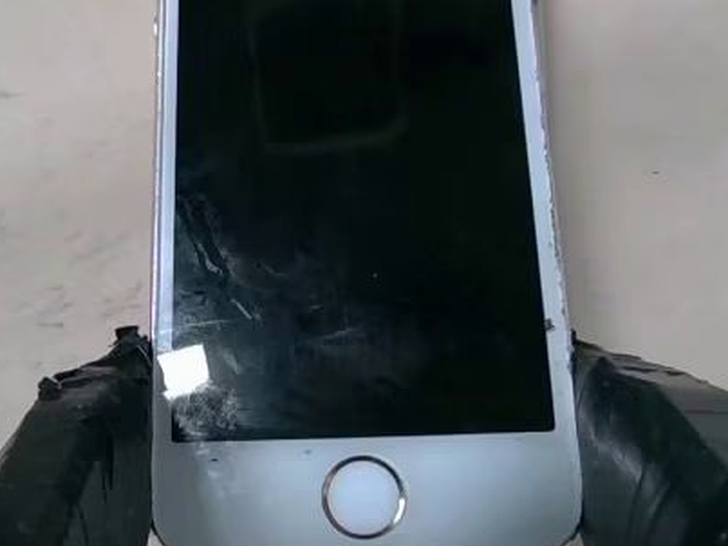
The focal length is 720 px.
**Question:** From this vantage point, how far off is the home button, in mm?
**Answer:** 90 millimetres or so.

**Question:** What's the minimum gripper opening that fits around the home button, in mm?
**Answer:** My estimate is 10 millimetres.

